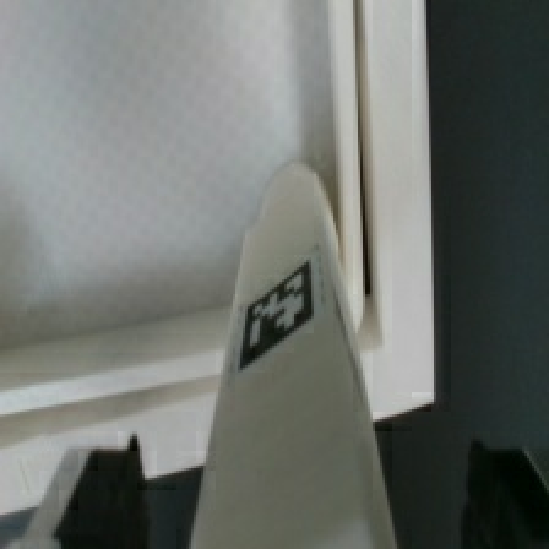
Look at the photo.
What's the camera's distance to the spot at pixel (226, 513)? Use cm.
6.8 cm.

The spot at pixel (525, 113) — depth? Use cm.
16.8 cm.

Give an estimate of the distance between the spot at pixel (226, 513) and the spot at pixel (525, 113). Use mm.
165 mm.

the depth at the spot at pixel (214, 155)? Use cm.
17.1 cm.

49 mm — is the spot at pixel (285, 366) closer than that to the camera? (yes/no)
No.

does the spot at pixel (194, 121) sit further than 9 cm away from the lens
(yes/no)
Yes.

